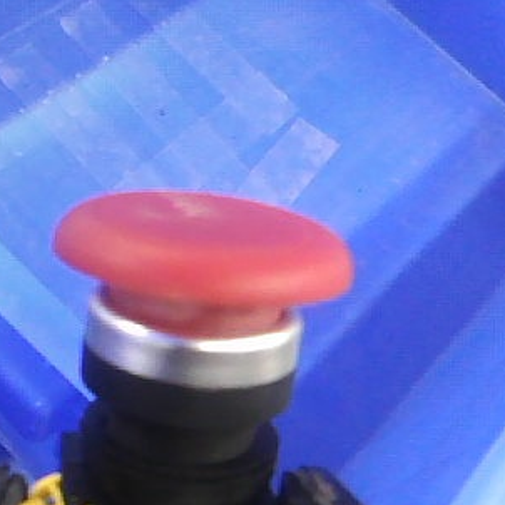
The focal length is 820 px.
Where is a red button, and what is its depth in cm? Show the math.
Location: (188, 263)
Endpoints: (60, 257), (352, 272)
Size in pixels = sqrt((352 - 60)^2 + (272 - 257)^2) = 292 px
Actual size ≈ 3.8 cm
Depth = focal length * actual size / size in pixels = 820 * 3.8 / 292 = 10.7 cm
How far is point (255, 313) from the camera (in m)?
0.104
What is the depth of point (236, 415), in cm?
10.7
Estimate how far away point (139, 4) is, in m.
0.515
